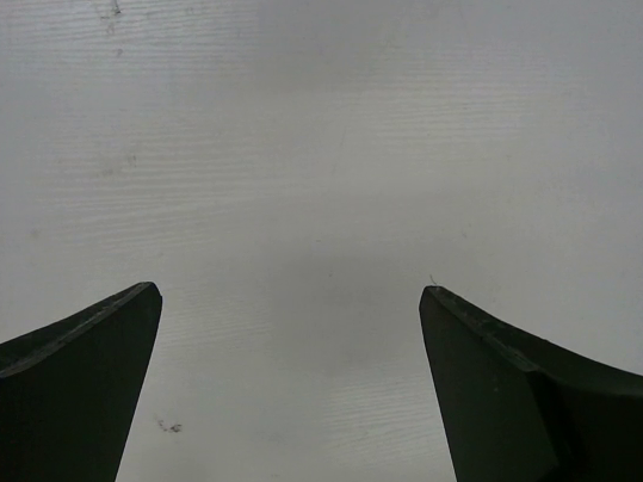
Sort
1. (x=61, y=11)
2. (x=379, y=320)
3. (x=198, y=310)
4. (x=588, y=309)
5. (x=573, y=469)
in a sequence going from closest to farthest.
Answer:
(x=573, y=469), (x=61, y=11), (x=198, y=310), (x=379, y=320), (x=588, y=309)

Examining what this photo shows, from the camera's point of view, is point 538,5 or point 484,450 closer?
point 484,450

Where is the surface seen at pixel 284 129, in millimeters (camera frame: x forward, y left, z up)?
(291, 23, 70)

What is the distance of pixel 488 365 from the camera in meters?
0.097

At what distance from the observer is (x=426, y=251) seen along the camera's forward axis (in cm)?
33.2

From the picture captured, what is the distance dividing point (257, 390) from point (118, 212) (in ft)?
0.514

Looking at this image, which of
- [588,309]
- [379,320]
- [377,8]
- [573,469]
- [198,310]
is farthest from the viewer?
[588,309]

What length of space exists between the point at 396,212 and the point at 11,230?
0.800 feet

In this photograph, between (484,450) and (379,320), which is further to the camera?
(379,320)

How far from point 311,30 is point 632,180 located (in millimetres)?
261

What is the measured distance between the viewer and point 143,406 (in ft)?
1.052

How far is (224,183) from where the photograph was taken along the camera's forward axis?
29.2 centimetres

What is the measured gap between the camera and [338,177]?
306mm

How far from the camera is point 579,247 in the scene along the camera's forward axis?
1.170 ft

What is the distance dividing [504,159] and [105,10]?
267 mm

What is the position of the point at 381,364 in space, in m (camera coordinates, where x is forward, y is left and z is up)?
(0.350, -0.044, -0.092)

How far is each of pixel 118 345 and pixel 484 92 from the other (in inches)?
11.04

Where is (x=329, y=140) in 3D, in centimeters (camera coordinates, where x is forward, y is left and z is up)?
(29.8, -0.5, 6.4)

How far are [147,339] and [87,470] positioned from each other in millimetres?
43

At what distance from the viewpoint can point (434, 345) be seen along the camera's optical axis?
138 millimetres

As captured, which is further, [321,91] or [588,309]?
[588,309]

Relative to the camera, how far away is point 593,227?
35.5 centimetres

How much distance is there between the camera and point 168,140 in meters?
0.279
